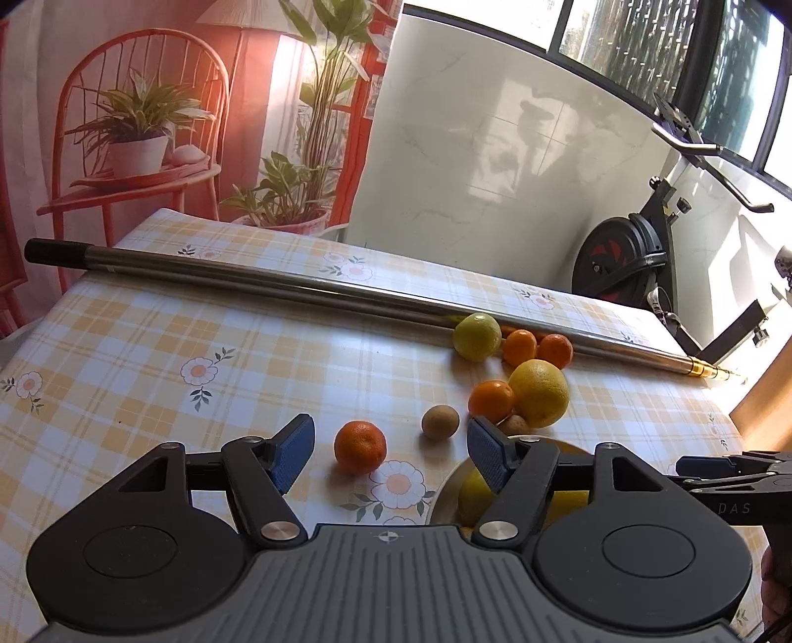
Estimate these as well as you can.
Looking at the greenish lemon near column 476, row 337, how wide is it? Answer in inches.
1.9 in

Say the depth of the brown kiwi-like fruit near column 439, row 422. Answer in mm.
271 mm

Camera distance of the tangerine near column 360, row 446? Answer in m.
0.228 m

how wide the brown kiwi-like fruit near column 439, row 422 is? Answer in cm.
3.0 cm

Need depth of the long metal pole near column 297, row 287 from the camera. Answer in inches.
14.1 in

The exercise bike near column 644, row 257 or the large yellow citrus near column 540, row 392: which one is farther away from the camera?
the exercise bike

